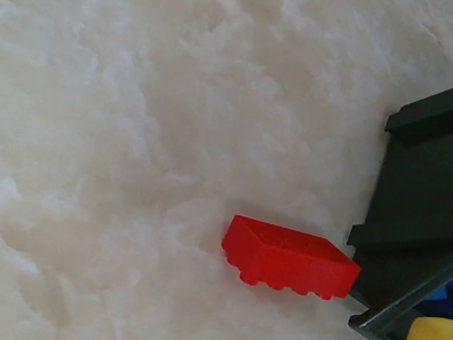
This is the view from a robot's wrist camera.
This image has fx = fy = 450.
Question: How long is the red lego from one end to the other, in mm?
Answer: 71 millimeters.

